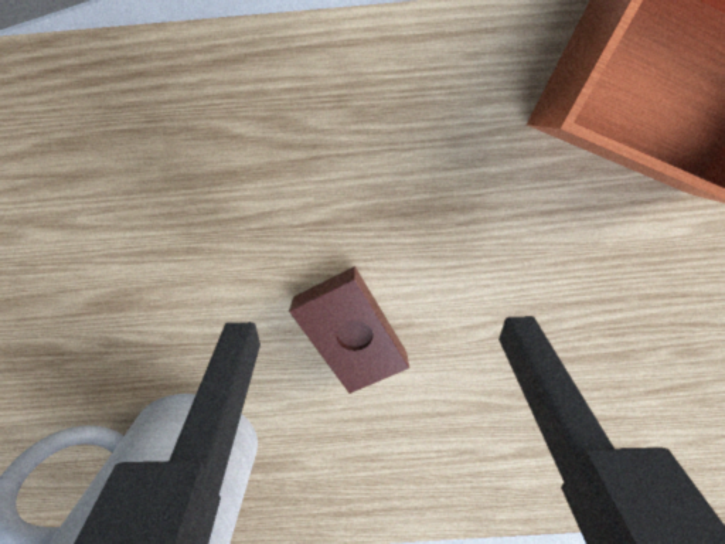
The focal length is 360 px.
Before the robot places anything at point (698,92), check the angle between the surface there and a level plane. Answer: Roughly 0 deg
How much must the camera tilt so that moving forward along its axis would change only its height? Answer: Roughly 25 deg
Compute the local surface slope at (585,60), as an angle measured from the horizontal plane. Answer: Roughly 90 deg
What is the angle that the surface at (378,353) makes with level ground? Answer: Roughly 0 deg
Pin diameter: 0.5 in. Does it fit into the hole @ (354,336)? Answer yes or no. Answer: Yes
